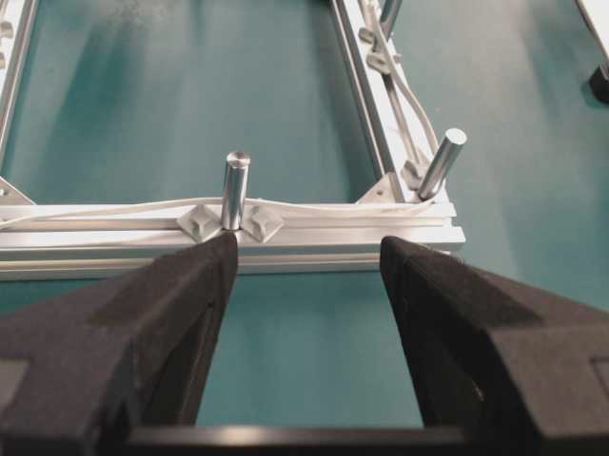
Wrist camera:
The scene depth at the spot at (388, 261) is 15.5cm.
Of the spot at (155, 298) and the spot at (439, 174), the more remote from the camera is the spot at (439, 174).
The spot at (71, 123) is at a depth of 41.0cm.
